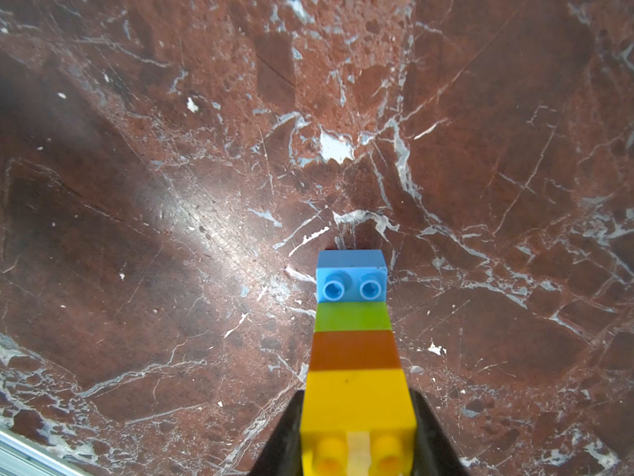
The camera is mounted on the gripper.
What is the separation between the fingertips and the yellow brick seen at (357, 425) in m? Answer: 0.019
